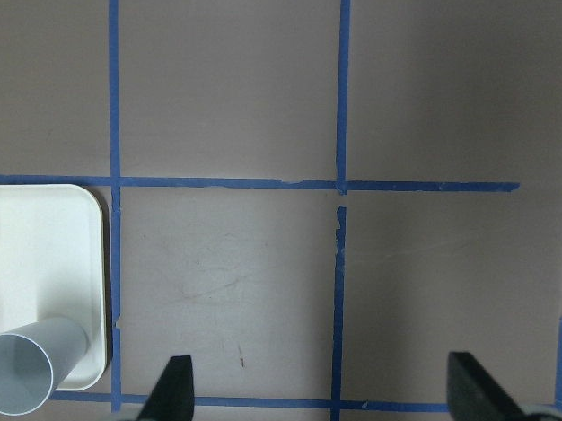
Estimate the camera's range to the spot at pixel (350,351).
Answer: I'd estimate 45.1 centimetres.
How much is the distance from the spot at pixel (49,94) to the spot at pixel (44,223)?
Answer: About 13.8 centimetres, straight-line.
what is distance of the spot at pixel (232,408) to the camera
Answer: The depth is 45.9 centimetres.
